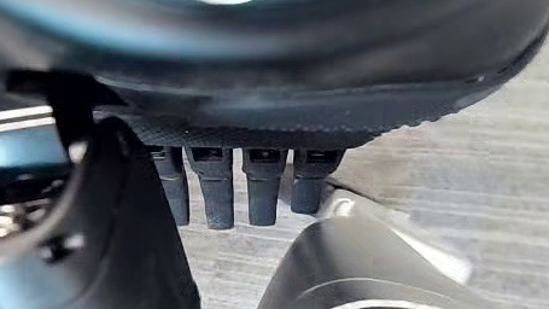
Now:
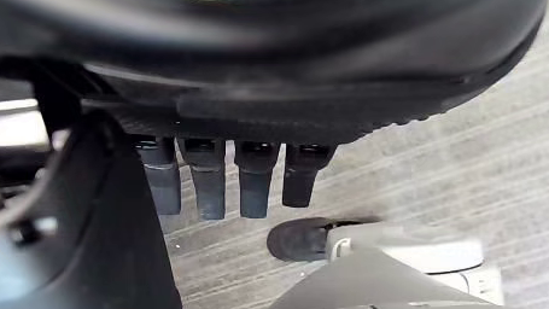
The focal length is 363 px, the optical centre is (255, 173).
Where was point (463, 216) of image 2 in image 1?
[389, 150]
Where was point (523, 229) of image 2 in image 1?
[433, 180]
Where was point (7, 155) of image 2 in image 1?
moved
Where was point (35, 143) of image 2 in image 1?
moved
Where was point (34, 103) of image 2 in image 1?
moved
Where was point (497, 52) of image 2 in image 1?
on the gripper
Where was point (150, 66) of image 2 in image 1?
on the gripper
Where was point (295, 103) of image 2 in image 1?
on the gripper
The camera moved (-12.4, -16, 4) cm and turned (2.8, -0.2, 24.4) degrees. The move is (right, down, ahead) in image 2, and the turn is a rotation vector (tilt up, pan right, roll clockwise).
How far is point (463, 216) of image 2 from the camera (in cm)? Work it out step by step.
Match in image 1: (389, 150)
Lens distortion: small
Without the rotation = (389, 150) rotated by (-2.8, 0.2, -24.4) degrees = (372, 114)
Parallax in y = 114 − 216 = -102 px
Pixels from centre = 114 − 173 = -59 px
Depth = (focal length × move down − pixels from centre × move ahead) ÷ parallax = (363 × (-16) − (-59) × 4) ÷ (-102) = (-5808 − (-236)) ÷ (-102) = -5572 ÷ (-102) = 54.6 cm
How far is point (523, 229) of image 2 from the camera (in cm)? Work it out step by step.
Match in image 1: (433, 180)
Lens distortion: small
Without the rotation = (433, 180) rotated by (-2.8, 0.2, -24.4) degrees = (425, 123)
Parallax in y = 123 − 229 = -106 px
Pixels from centre = 123 − 173 = -50 px
Depth = (focal length × move down − pixels from centre × move ahead) ÷ parallax = (363 × (-16) − (-50) × 4) ÷ (-106) = (-5808 − (-200)) ÷ (-106) = -5608 ÷ (-106) = 52.9 cm
